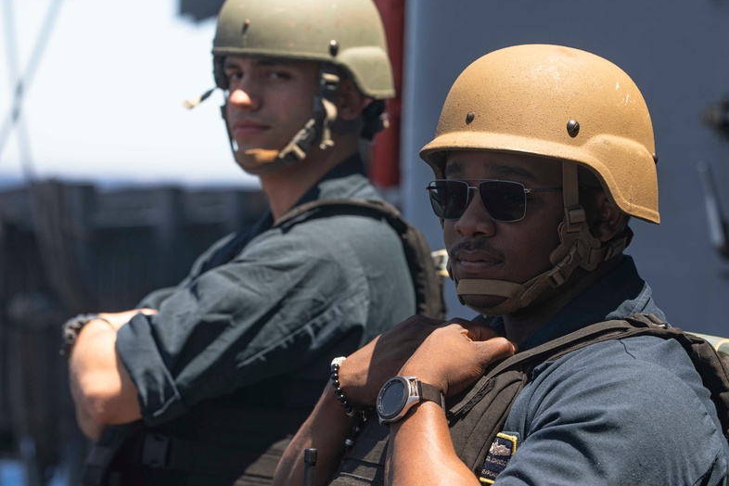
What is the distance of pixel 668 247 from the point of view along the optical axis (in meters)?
7.92

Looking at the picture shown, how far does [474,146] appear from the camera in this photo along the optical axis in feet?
12.5

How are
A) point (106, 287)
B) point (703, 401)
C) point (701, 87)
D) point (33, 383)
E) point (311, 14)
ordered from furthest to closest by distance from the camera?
1. point (106, 287)
2. point (33, 383)
3. point (701, 87)
4. point (311, 14)
5. point (703, 401)

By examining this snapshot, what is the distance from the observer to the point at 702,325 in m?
7.77

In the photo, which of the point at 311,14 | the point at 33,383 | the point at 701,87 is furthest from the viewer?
the point at 33,383

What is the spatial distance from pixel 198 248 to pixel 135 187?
0.89m

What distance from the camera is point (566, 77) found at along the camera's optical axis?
12.8 ft

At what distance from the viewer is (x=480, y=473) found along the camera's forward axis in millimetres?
3479

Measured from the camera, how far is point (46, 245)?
17.1 meters

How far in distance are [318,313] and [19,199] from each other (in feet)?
55.2

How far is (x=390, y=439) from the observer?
11.6ft

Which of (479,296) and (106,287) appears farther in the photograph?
(106,287)

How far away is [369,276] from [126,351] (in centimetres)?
66

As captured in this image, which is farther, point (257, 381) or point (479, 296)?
point (257, 381)

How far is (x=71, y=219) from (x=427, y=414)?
644 inches

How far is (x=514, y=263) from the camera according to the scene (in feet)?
12.6

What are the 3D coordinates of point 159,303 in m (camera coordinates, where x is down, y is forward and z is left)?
(0.17, 6.12, 0.56)

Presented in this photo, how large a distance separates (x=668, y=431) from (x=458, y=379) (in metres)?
0.56

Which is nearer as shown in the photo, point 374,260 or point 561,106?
point 561,106

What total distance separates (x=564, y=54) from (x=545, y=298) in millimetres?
439

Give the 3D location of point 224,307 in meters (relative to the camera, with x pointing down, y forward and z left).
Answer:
(0.15, 5.07, 0.32)

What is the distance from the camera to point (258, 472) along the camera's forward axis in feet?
17.8

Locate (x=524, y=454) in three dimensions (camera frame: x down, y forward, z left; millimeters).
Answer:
(302, 3209, -229)
